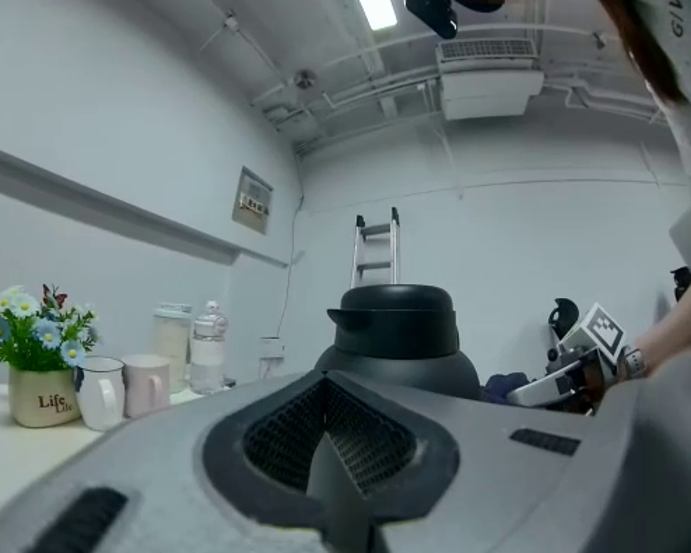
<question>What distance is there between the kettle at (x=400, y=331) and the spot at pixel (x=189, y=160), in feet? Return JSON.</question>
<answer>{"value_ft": 5.9}</answer>
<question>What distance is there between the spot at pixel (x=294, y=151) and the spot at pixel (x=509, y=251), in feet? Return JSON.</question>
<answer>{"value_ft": 9.0}</answer>
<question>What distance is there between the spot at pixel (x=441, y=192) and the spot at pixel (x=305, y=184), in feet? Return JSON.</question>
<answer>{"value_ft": 5.4}</answer>
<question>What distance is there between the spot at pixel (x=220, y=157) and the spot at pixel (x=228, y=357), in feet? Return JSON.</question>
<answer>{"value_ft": 5.7}</answer>
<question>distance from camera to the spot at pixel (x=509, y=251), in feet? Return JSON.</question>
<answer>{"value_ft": 5.5}</answer>
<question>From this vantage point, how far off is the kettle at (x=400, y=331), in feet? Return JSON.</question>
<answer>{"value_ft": 0.4}</answer>
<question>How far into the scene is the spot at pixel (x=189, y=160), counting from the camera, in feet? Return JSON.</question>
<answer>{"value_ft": 3.9}</answer>
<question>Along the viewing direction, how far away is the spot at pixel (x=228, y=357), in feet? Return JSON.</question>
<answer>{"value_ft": 5.3}</answer>
